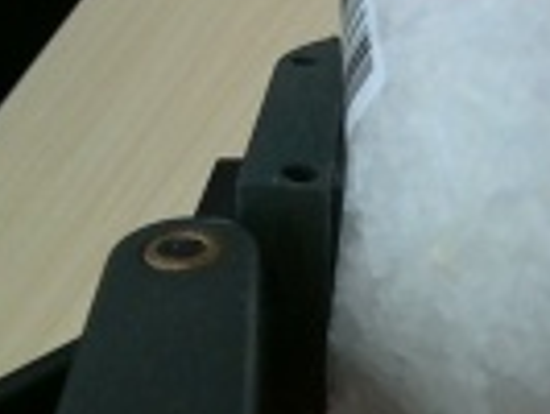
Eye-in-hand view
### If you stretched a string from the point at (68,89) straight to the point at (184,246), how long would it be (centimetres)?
About 39.8 cm.

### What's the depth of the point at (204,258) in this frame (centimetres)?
That's 7.7 cm.

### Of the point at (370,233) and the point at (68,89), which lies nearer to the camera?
Pretty sure it's the point at (370,233).

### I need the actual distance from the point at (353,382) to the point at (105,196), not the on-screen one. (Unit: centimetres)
Somewhere around 30.8 cm.

